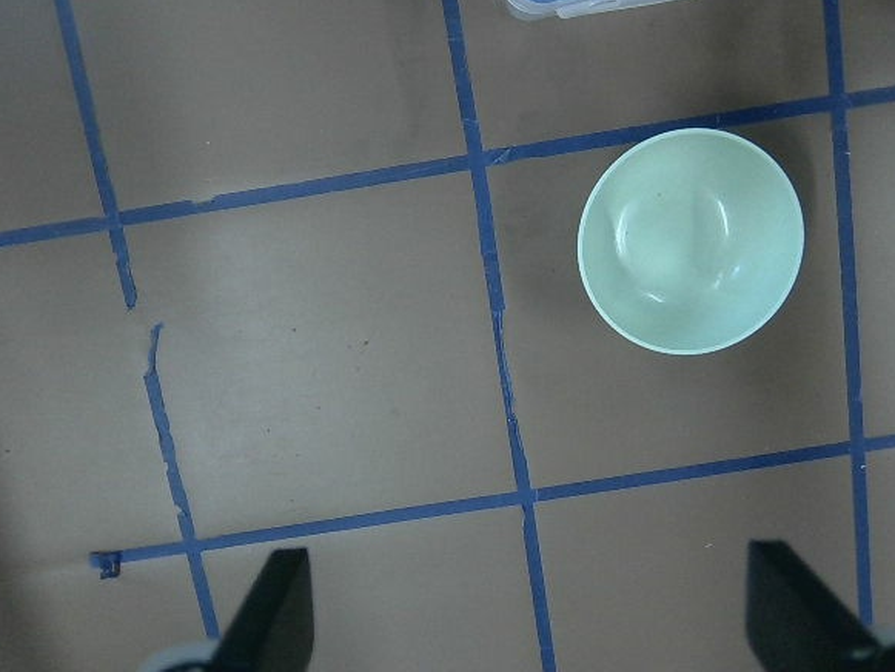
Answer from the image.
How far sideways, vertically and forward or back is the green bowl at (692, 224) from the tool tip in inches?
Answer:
5.3 inches to the right; 2.9 inches up; 12.9 inches forward
